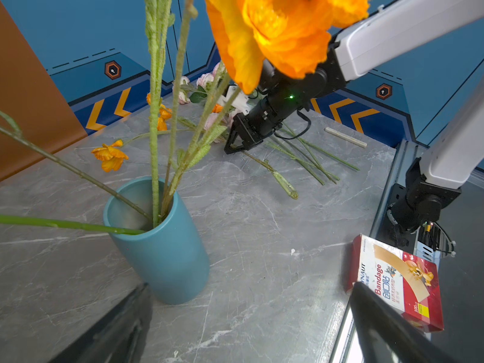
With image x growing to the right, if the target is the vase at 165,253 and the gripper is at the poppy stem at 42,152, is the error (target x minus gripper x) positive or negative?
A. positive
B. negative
A

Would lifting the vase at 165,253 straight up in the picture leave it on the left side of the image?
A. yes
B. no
A

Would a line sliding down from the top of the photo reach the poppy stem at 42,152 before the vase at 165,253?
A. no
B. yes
B

